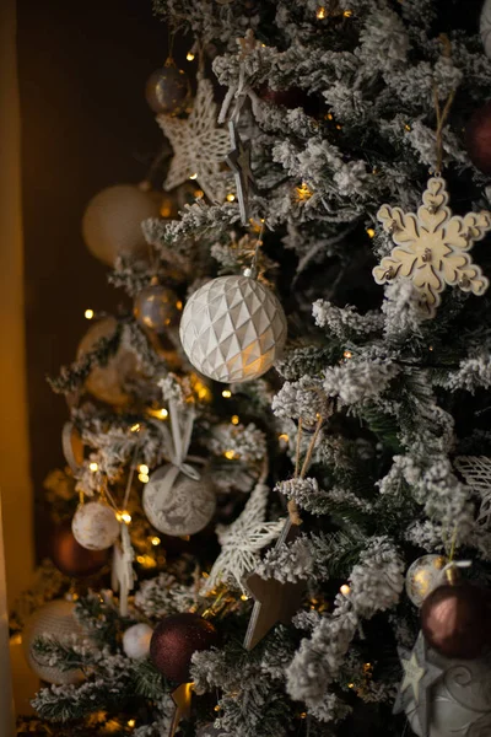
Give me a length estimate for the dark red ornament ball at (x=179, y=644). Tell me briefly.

Probably 0.053 metres.

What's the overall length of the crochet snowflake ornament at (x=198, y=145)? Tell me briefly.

Roughly 0.107 metres at its longest.

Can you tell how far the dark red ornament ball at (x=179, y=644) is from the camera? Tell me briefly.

The camera is 0.806 metres from the dark red ornament ball at (x=179, y=644).

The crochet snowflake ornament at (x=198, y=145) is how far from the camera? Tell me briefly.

0.915 metres.

